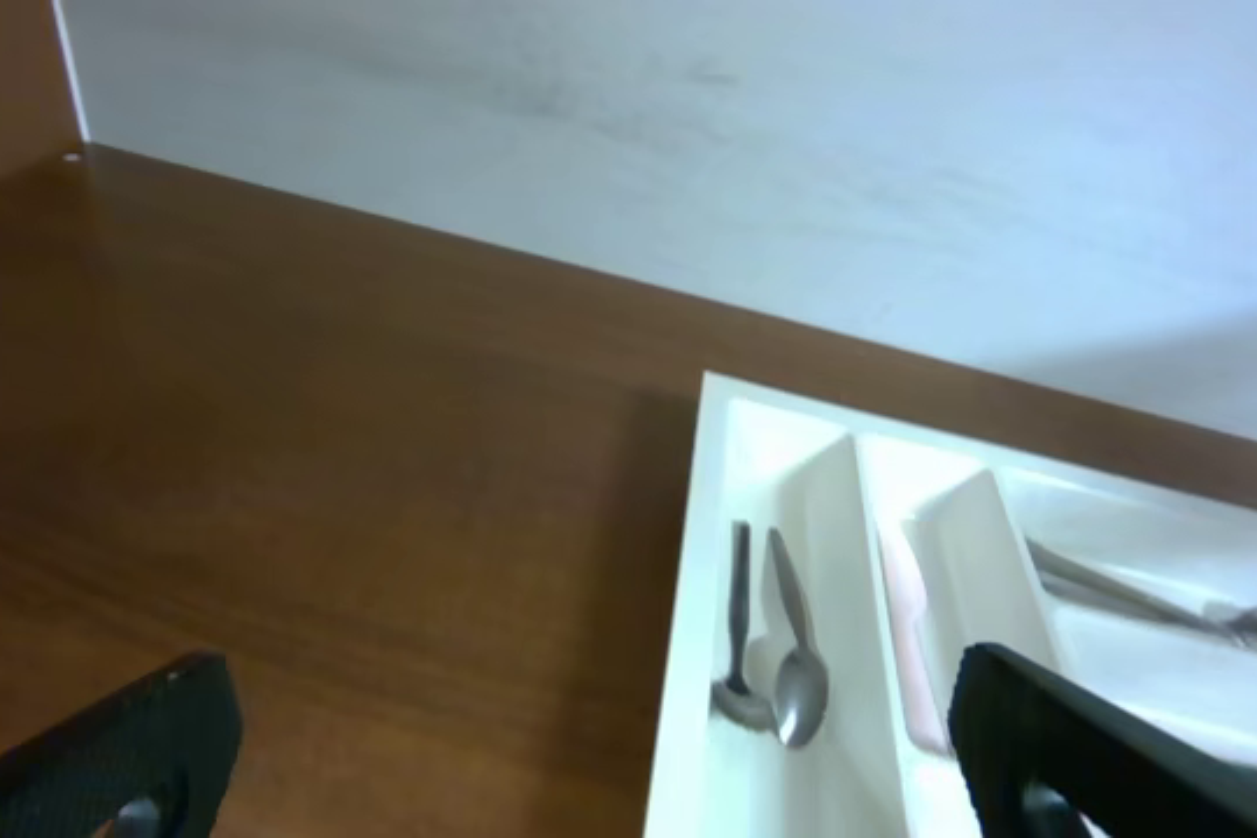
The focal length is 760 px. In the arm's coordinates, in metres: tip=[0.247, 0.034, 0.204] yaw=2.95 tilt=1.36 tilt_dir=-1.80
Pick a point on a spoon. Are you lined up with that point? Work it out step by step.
Spoon: pixel (801, 685)
Going straight down, the gripper lands: below the image
Gap right in the image: about 0.128 m
Gap up in the image: about 0.139 m
Image right, in the arm's axes = (cos(yaw), sin(yaw)) = (cos(2.95), sin(2.95)) = (-0.982, 0.190)
Image up, in the arm's axes = (-sin(yaw), cos(yaw)) = (-0.190, -0.982)
Move = gap right * image right + gap up * image up = 0.128 * (-0.982, 0.190) + 0.139 * (-0.190, -0.982) = (-0.152, -0.112) m
New position = tip + move = (0.247, 0.034) + (-0.152, -0.112) = (0.095, -0.078) m
Distance to move = sqrt((-0.152)^2 + (-0.112)^2) = 0.189 m
Lined up (within 0.02 m)? 0.189 >= 0.02, so no
